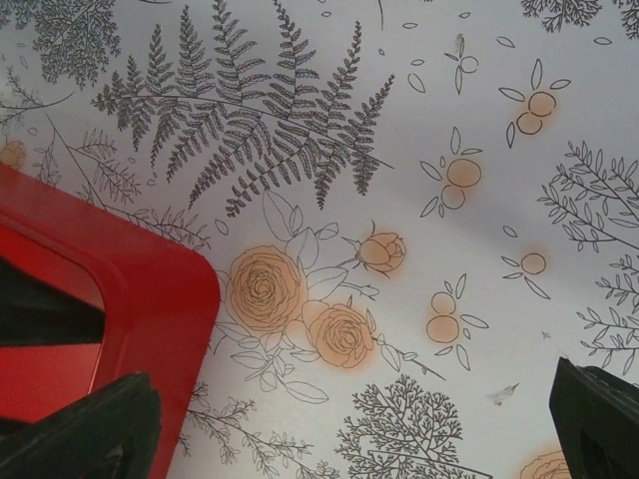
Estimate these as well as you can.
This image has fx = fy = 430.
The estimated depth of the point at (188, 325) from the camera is 18.7 centimeters.
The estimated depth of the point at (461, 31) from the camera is 16.3 centimeters.
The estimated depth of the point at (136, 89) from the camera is 22.3 centimeters.
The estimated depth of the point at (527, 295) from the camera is 15.4 centimeters.
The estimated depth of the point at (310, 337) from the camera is 18.8 centimeters.
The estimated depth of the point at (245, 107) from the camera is 19.9 centimeters.
